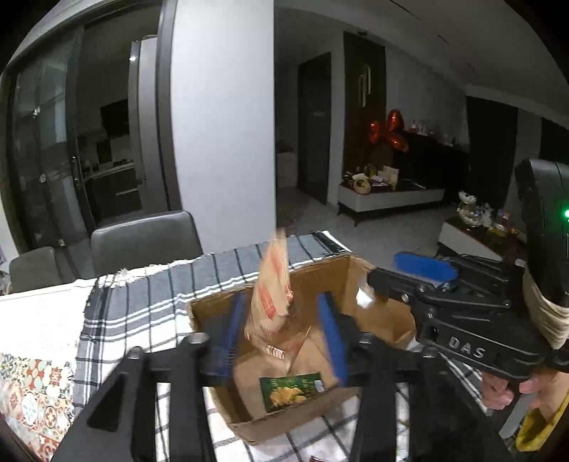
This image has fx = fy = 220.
closest to lens, the open cardboard box at <384, 313> or the checked cloth at <142, 302>:
open cardboard box
which nearer the green snack packet at <290, 391> or the point at <421, 325>:
point at <421, 325>
the point at <146, 368> camera depth (inches):
2.4
distance from camera to the point at <205, 167> (inches):
45.7
camera range to the point at <251, 141> (inches):
46.8
lens-to-point at <404, 220> distance (inches):
97.9
the point at <431, 251> vs the point at <242, 215> farther:
point at <431, 251>
